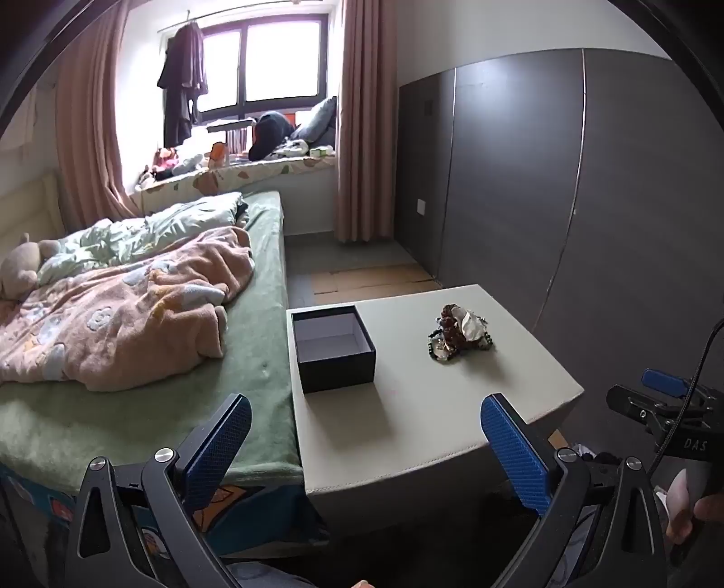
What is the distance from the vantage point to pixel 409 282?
1.540 metres

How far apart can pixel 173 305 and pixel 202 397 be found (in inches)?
6.37

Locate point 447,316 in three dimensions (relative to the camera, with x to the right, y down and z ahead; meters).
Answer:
(0.137, 0.004, 0.443)

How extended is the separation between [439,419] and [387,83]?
1.878 meters

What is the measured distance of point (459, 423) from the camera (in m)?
0.325

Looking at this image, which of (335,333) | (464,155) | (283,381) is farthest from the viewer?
(464,155)

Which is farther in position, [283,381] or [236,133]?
[236,133]

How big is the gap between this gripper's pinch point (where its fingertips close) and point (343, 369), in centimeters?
23.3

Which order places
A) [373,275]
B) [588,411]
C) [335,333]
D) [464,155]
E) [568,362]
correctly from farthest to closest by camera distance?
[373,275] > [464,155] > [568,362] > [588,411] > [335,333]

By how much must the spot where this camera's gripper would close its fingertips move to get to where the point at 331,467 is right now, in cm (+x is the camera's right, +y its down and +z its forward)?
(-3.6, 13.6, 14.7)

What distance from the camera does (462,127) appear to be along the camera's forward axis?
993 millimetres

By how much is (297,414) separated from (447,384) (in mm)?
215

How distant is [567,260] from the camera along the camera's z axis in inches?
26.24

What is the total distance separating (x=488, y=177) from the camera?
0.945 m

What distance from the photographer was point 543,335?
808mm

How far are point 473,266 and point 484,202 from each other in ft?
0.979

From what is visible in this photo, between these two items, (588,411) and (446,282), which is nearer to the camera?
(588,411)

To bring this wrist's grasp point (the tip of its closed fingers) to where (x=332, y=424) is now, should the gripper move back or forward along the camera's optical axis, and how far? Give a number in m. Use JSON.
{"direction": "forward", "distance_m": 0.197}

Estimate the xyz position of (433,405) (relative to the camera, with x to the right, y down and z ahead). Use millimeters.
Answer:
(93, 123, 353)

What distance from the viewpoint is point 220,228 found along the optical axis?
2.538 ft

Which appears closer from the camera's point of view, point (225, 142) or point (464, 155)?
point (464, 155)

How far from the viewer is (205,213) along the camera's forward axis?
85.3 centimetres

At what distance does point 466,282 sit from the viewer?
1.242 meters

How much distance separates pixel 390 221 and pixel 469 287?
1448 mm

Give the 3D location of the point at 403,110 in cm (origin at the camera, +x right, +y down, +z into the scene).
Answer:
(26.3, -135.5, 147.5)

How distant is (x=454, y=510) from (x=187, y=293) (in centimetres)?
76.4

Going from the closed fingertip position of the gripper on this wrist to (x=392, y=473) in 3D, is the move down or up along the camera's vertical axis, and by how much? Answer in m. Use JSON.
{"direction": "down", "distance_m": 0.141}
